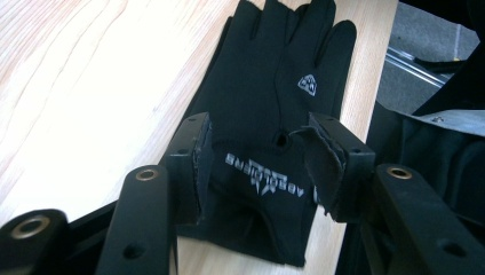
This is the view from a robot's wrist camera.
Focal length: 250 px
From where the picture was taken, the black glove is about 19 cm away.
